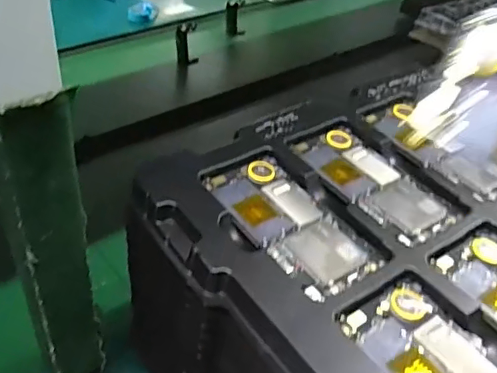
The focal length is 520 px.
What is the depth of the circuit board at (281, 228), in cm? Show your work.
Edges: (229, 169), (352, 284)
Real size ≈ 11.6 cm
Size in pixels = √((352 − 229)² + (284 − 169)²) = 168 px
Distance from the camera = focal length × real size / size in pixels = 520 × 11.6 / 168 = 35.9 cm
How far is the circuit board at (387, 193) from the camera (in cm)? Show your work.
Edges: (309, 137), (437, 234)
Real size ≈ 12.1 cm
Size in pixels = √((437 − 309)² + (234 − 137)²) = 161 px
Distance from the camera = focal length × real size / size in pixels = 520 × 12.1 / 161 = 39.1 cm
